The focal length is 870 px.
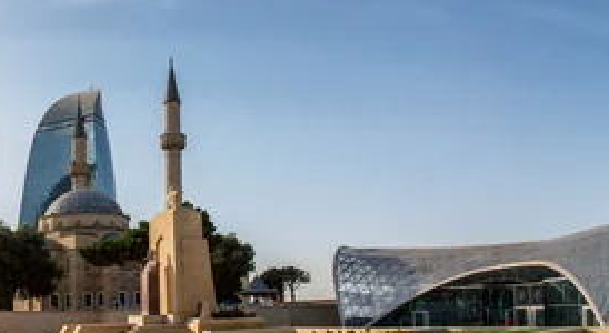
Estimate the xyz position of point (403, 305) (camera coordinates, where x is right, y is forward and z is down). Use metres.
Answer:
(6.92, 60.62, 9.71)

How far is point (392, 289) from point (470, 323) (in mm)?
6077

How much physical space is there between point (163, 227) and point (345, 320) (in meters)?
23.3

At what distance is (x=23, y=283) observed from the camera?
65093mm

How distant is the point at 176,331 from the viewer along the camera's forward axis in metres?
38.0

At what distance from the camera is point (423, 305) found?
60.4 meters

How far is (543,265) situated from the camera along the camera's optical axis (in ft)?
172

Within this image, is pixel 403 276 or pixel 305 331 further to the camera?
pixel 403 276

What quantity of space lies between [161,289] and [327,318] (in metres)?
32.4

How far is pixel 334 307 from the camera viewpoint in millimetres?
75387

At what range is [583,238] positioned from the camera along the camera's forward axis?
52.5 meters

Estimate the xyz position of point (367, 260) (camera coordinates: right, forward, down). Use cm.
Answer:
(484, 6596, 719)

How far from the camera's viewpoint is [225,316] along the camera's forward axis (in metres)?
41.2

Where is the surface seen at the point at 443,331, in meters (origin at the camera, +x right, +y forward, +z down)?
(5.46, 34.07, 6.50)

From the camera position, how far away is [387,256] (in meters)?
66.0

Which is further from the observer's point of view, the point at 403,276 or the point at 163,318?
the point at 403,276

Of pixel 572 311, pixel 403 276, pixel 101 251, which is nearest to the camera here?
pixel 572 311

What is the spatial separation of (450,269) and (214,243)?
20722 mm

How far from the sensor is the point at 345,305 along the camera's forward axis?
63444mm

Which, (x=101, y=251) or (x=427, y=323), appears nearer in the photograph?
(x=427, y=323)

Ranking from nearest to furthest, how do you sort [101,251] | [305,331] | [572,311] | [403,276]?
[305,331], [572,311], [403,276], [101,251]

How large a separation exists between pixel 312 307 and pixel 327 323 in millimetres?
1824

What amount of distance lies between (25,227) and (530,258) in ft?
127
